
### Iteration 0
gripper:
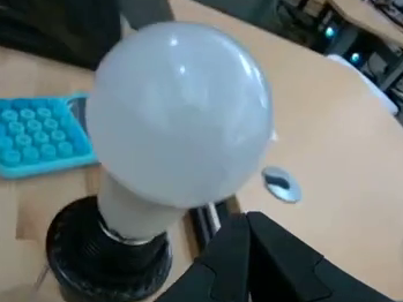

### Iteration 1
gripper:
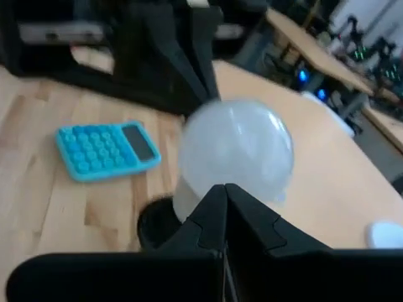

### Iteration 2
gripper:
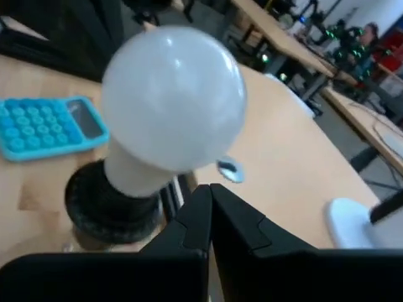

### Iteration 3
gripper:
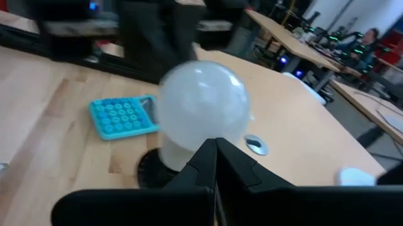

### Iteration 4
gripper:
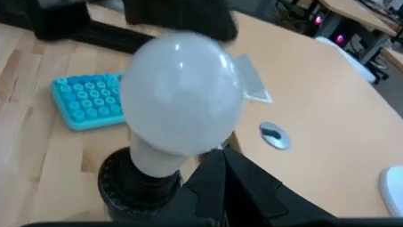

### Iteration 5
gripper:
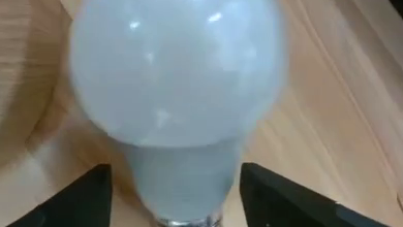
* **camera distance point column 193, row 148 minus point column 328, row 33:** -39 millimetres
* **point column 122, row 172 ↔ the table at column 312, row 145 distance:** 75 millimetres
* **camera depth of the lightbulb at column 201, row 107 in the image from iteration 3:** 125 millimetres
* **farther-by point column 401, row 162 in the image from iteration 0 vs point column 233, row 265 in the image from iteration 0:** 919 millimetres
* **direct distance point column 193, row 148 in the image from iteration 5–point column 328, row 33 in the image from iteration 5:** 77 millimetres
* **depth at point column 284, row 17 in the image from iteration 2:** 3208 millimetres
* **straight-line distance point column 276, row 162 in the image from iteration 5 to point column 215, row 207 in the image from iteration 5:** 35 millimetres
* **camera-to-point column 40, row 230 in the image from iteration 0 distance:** 380 millimetres
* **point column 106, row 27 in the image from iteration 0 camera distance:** 134 millimetres
